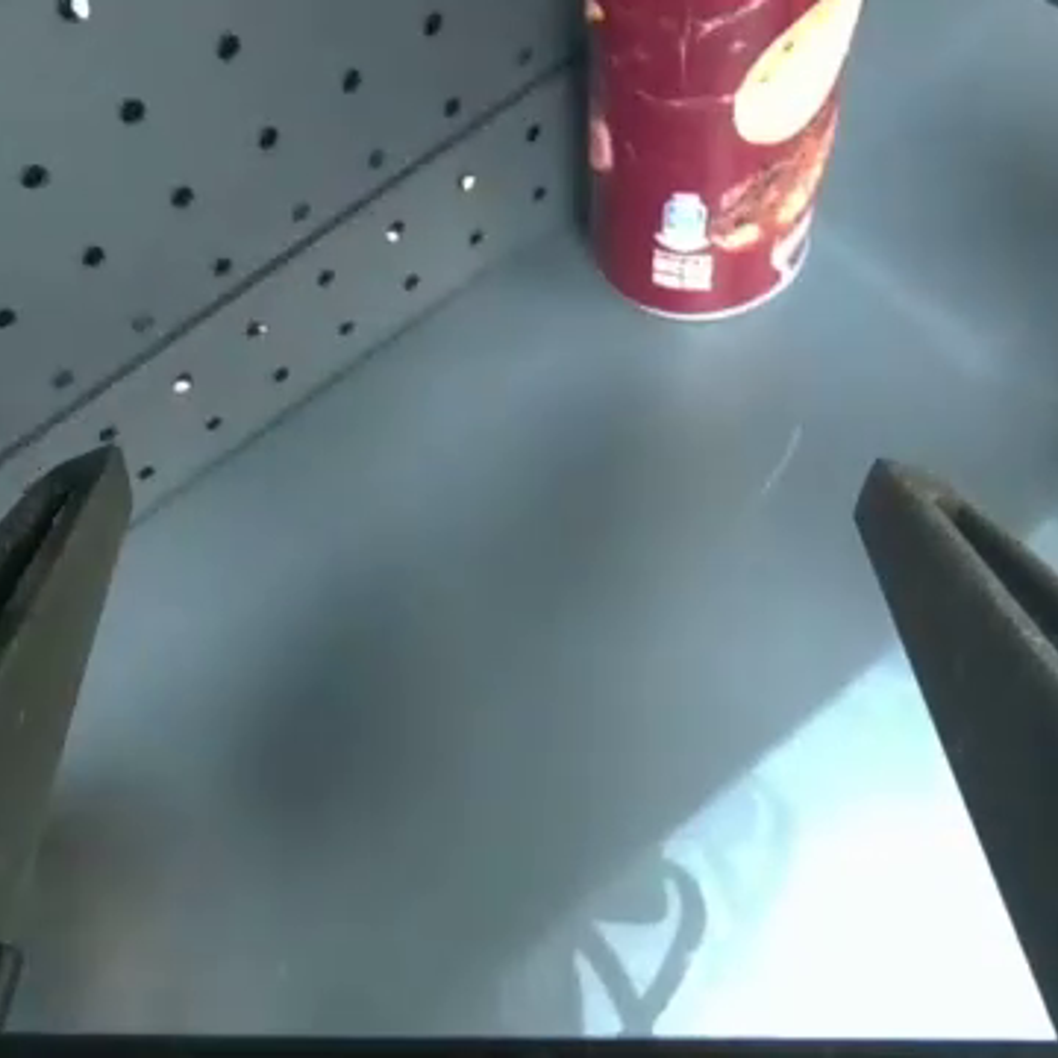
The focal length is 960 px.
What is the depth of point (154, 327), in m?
0.242
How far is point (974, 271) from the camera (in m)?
0.279
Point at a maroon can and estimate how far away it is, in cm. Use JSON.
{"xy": [715, 107], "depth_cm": 21.4}
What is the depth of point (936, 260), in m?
0.282
